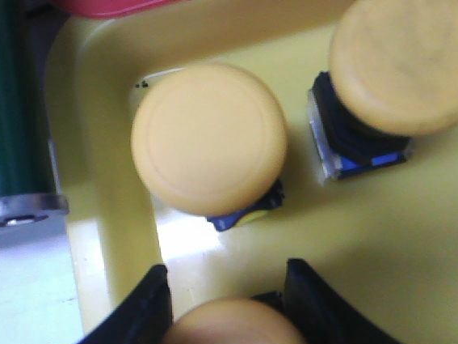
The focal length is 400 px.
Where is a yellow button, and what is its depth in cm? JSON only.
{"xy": [209, 133], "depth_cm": 9.7}
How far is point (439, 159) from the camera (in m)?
0.17
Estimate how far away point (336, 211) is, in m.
0.17
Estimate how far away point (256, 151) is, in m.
0.10
